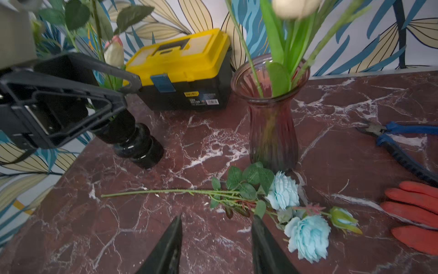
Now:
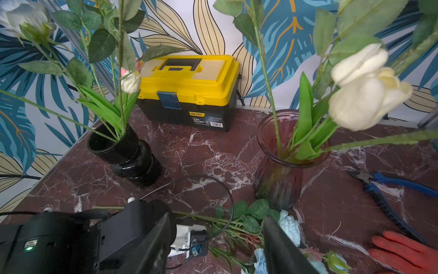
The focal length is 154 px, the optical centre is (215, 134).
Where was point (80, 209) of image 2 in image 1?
[93, 195]
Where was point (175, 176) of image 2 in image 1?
[176, 156]
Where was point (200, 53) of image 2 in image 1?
[189, 33]
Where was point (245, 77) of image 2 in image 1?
[238, 51]
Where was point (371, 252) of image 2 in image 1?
[384, 205]
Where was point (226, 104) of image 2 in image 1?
[216, 75]
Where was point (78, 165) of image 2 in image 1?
[92, 158]
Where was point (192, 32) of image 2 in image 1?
[179, 14]
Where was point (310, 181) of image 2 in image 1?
[312, 143]
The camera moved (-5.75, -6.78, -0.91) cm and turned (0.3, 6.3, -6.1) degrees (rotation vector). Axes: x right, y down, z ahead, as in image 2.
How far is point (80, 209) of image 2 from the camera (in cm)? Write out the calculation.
In image 1: (93, 195)
Lens distortion: small, but non-square pixels can throw off triangulation
Depth ≈ 44.4 cm
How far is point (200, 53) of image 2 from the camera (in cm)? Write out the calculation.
In image 1: (189, 33)
Lens distortion: small, but non-square pixels can throw off triangulation
Depth ≈ 52.3 cm
